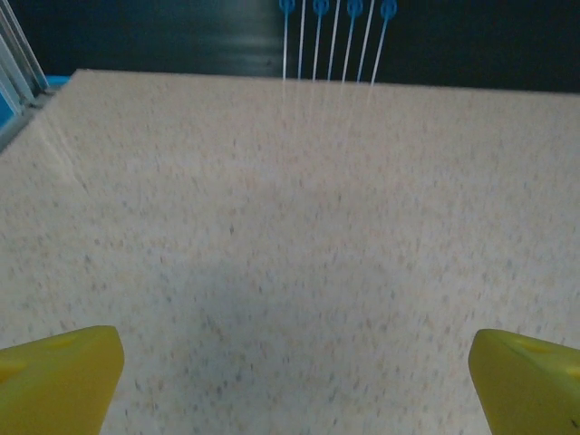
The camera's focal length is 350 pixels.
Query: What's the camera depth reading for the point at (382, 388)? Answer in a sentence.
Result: Relative to the camera, the point at (382, 388) sits at a depth of 19.9 cm.
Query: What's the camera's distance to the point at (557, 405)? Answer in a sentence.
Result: The camera sees the point at (557, 405) at a depth of 6.4 cm.
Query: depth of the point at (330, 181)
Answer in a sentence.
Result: Measured from the camera, the point at (330, 181) is 31.3 cm away.
